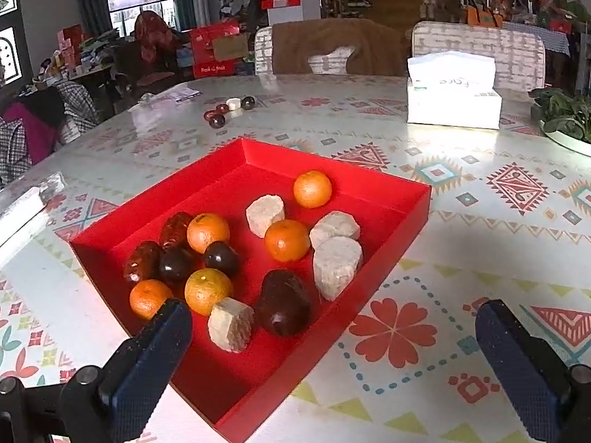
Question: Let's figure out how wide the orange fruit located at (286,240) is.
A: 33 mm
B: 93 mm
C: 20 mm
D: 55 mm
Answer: A

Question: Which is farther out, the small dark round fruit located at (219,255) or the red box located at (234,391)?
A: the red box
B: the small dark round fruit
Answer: B

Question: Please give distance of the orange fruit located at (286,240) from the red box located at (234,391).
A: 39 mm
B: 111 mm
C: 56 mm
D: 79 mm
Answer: B

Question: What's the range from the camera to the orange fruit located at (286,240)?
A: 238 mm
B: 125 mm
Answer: A

